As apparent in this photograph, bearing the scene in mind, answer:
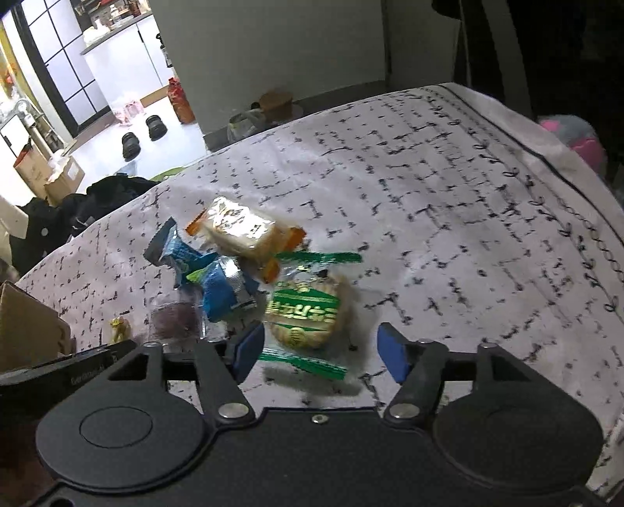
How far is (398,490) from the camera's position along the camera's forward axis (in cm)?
3.5

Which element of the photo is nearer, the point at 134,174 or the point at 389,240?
the point at 389,240

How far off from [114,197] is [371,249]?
1.02 m

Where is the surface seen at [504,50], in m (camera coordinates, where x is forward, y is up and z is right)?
(0.210, 0.227, 0.202)

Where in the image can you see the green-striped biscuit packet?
(308,312)

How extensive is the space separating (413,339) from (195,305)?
0.523 ft

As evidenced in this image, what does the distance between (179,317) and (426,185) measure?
0.23m

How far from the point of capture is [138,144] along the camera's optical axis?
56.11 inches

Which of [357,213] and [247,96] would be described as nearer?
[357,213]

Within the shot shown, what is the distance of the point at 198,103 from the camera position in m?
1.03

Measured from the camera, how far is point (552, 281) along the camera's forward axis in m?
0.17

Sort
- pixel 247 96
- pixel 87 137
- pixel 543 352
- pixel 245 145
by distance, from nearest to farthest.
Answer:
pixel 543 352 → pixel 245 145 → pixel 247 96 → pixel 87 137

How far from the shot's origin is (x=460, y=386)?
0.477 feet

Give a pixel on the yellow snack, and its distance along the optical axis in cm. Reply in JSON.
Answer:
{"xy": [119, 328], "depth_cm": 21.2}

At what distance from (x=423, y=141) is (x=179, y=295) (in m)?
0.27

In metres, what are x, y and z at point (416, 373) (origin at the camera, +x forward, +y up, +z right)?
(0.073, -0.032, 0.026)

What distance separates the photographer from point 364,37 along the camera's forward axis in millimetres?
1023

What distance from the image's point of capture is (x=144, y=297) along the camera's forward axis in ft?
0.79

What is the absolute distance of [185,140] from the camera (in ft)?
4.26
